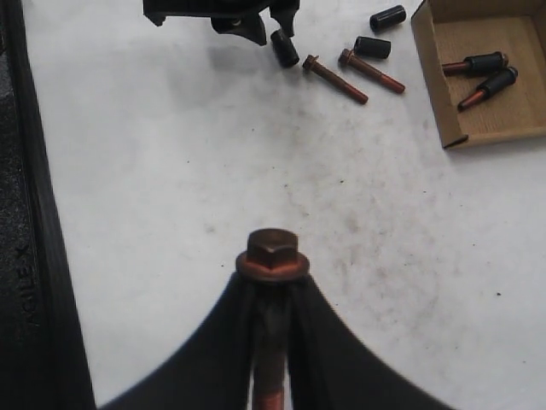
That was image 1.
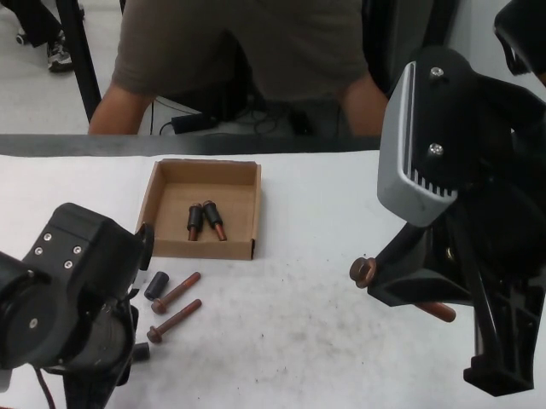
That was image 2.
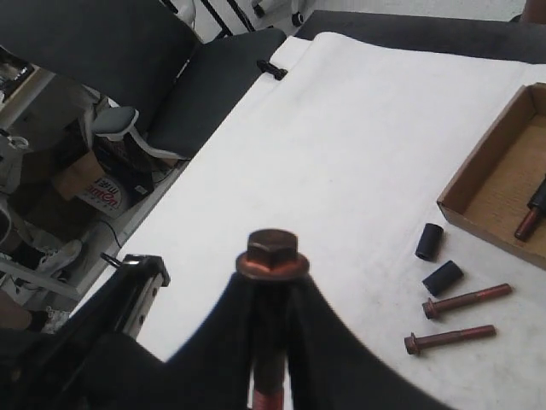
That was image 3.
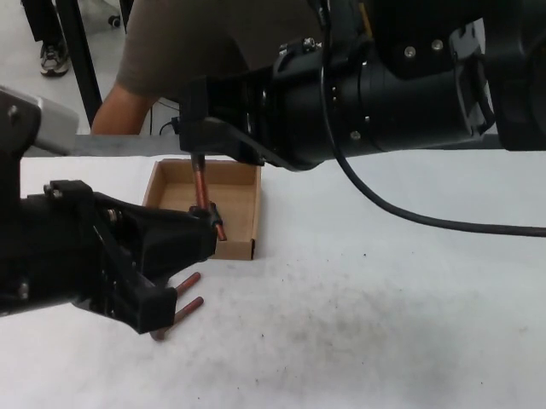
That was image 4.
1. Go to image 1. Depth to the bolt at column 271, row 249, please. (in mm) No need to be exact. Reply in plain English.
106 mm, roughly.
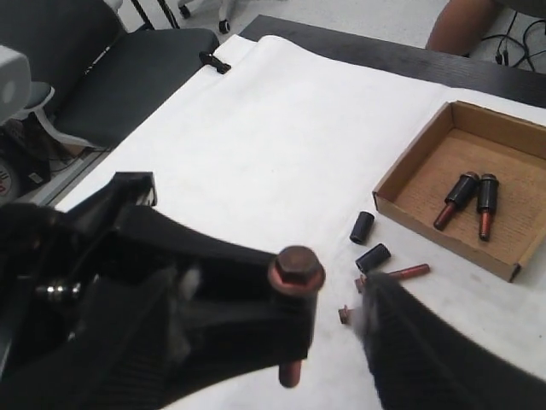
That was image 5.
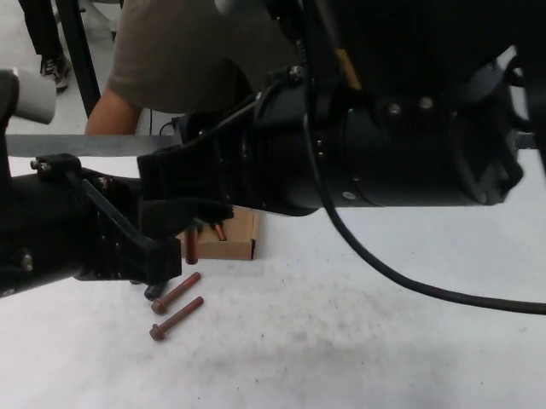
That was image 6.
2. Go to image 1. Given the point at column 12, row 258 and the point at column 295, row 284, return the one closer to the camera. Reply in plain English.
The point at column 295, row 284 is the nearer one.
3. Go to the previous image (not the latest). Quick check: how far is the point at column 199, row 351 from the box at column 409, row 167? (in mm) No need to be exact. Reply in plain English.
Around 385 mm.
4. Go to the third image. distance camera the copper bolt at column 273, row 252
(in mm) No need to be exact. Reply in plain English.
It's about 109 mm away.
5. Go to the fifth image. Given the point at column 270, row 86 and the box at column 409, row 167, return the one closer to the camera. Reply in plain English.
Going with the box at column 409, row 167.
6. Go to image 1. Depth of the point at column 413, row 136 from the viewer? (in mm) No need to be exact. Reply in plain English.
Maybe 423 mm.
